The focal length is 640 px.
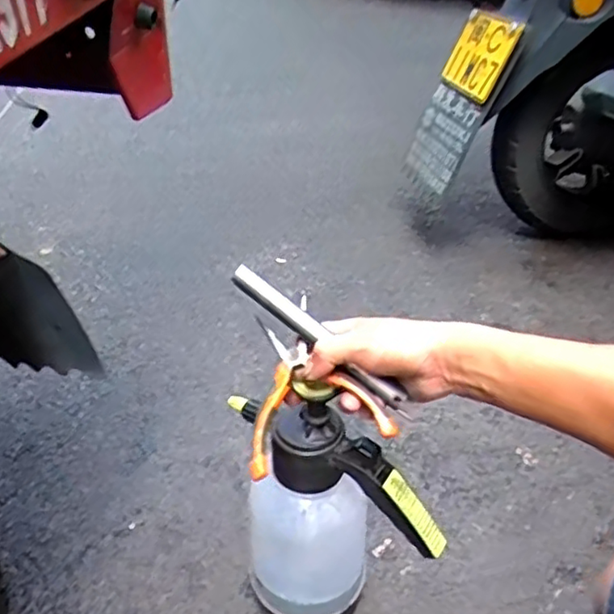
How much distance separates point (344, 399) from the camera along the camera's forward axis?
51.5cm

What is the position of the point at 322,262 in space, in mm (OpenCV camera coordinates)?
(31, -89, 1258)

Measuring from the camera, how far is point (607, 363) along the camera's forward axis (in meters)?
0.423

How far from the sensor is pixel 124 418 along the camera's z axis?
93.8 centimetres

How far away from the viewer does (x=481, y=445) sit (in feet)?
2.993

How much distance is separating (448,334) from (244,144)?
134.3 cm

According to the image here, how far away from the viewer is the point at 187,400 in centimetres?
97.2

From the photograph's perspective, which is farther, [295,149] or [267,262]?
[295,149]

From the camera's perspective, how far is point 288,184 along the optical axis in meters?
1.502

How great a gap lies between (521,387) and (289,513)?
0.860ft

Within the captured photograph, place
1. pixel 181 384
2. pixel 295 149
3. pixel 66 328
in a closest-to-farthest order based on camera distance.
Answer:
pixel 66 328 < pixel 181 384 < pixel 295 149

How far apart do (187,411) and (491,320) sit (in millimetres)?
561

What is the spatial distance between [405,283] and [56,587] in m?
0.770

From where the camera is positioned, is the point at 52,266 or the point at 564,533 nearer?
the point at 564,533

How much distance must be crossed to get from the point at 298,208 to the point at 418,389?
3.085 feet

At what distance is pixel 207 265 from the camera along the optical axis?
123.1 cm

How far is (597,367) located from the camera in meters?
0.425

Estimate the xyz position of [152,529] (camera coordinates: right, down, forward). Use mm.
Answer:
(-194, 279, 798)

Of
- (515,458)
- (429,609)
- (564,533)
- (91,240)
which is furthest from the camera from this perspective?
(91,240)

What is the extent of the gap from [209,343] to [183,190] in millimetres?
559

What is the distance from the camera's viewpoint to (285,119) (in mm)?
1766

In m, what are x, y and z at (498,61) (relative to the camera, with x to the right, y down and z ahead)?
(0.324, -0.414, 1.074)

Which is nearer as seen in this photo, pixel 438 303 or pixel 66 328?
pixel 66 328
